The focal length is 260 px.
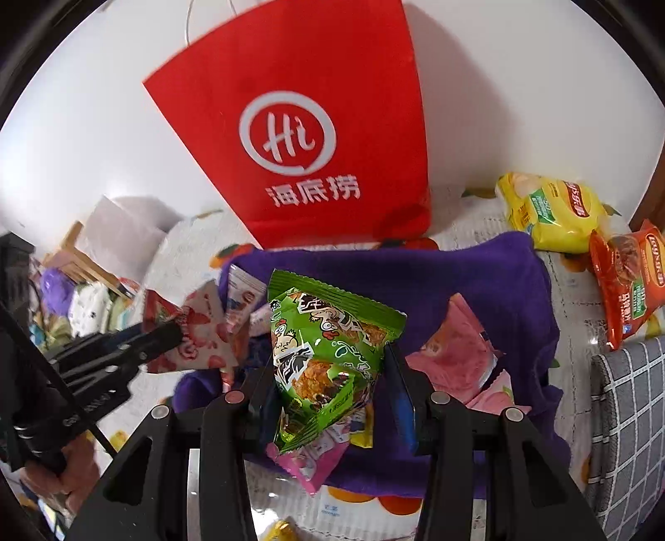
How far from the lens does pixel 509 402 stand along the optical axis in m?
0.123

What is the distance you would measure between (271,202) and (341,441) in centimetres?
23.6

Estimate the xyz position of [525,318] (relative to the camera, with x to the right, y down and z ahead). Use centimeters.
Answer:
(16.8, 3.1, 18.3)

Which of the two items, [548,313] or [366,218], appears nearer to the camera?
[548,313]

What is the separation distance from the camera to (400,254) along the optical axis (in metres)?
0.239

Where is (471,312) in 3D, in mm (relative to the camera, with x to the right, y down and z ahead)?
(101, 22, 175)

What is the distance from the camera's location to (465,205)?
0.300 metres

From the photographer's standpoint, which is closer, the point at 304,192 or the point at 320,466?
the point at 320,466

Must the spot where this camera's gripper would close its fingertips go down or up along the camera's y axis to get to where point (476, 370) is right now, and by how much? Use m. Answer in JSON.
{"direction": "down", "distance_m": 0.023}

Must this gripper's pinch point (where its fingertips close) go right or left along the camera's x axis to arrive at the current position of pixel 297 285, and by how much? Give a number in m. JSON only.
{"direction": "left", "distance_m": 0.020}

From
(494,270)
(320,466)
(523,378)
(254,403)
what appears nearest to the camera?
(254,403)

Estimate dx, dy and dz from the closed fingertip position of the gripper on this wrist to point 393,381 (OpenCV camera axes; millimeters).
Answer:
(21, 2, -34)

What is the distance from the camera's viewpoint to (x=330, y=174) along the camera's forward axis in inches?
8.53

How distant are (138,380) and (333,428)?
12.83 inches

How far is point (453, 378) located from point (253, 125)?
0.815ft

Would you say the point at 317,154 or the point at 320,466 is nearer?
the point at 320,466

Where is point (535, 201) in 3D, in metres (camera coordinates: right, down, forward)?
(0.215, -0.089, 0.208)

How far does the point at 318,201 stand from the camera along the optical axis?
250mm

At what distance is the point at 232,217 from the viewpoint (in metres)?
0.416

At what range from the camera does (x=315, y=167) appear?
0.695ft

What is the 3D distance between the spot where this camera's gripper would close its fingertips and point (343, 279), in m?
0.142

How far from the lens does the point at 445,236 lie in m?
0.283

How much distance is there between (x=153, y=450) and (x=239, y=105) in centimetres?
22.3

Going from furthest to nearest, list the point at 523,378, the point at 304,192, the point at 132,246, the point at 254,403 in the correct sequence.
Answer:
the point at 132,246 → the point at 304,192 → the point at 523,378 → the point at 254,403

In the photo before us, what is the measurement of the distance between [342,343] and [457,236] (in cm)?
24.6

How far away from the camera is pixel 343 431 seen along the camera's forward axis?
0.154 metres

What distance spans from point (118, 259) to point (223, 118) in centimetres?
44.4
